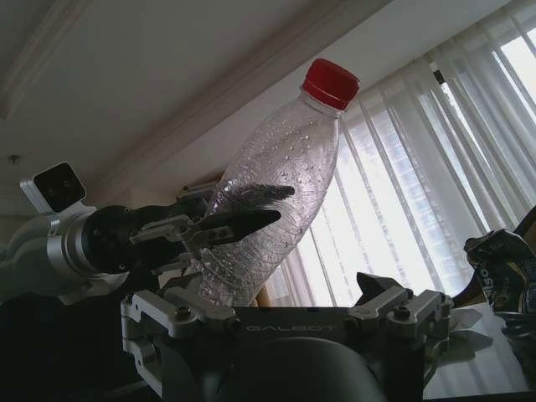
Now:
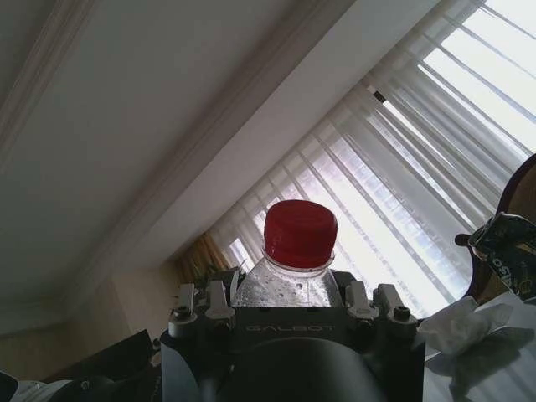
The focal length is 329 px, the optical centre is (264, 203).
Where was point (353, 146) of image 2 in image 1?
[396, 122]
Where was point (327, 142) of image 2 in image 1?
[370, 112]
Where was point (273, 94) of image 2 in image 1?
[328, 48]
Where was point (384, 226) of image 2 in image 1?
[401, 211]
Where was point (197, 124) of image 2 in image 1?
[243, 61]
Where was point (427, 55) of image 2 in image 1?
[507, 42]
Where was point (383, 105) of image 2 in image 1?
[441, 87]
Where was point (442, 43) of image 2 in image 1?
[529, 33]
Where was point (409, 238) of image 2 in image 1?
[423, 229]
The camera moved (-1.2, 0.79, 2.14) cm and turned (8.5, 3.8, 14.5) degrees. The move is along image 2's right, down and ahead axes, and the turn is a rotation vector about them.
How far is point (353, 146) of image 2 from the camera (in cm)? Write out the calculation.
In image 1: (396, 122)
Lens distortion: small
Corrected for the turn = (396, 122) rotated by (-8.5, -3.8, -14.5) degrees = (351, 147)
Parallax in x = 351 − 353 = -2 px, too small to triangulate
Depth by eye ≈ 263.1 cm
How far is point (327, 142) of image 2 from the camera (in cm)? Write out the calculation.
In image 1: (370, 112)
Lens distortion: small
Corrected for the turn = (370, 112) rotated by (-8.5, -3.8, -14.5) degrees = (325, 144)
Parallax in x = 325 − 327 = -2 px, too small to triangulate
Depth by eye ≈ 275.8 cm
